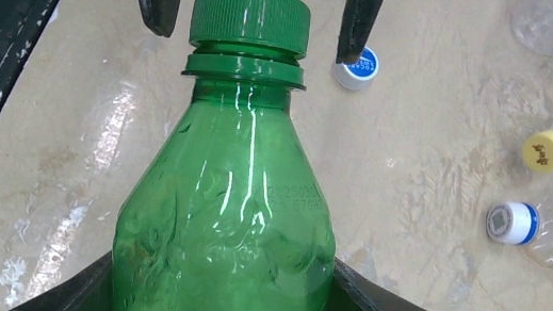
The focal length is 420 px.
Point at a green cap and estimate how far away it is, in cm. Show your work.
Pixel: (230, 14)
Edges: (193, 12), (309, 27)
Apparent span = √((309 − 193)² + (27 − 12)²) = 117 px
Physical span ≈ 2.8 cm
Distance = focal length × physical span ÷ apparent span = 420 × 2.8 ÷ 117 = 10.1 cm
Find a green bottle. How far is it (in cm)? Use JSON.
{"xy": [223, 244], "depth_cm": 9.3}
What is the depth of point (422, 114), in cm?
32.4
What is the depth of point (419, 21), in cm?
34.0
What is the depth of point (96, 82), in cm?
28.6
